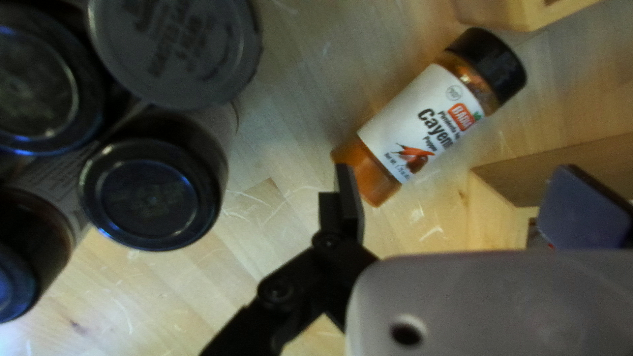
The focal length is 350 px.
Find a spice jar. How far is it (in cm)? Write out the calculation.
Position in the image: (473, 78)
Edge pixels: (405, 87), (453, 142)
Apparent size = √((453 - 405)² + (142 - 87)²) = 73 px
Real size ≈ 4.0 cm
Depth = focal length × real size / apparent size = 350 × 4.0 / 73 = 19.2 cm
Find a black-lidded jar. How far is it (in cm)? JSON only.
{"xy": [152, 179], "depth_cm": 10.7}
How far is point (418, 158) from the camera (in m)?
0.19
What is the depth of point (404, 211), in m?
0.26
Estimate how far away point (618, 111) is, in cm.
24.6
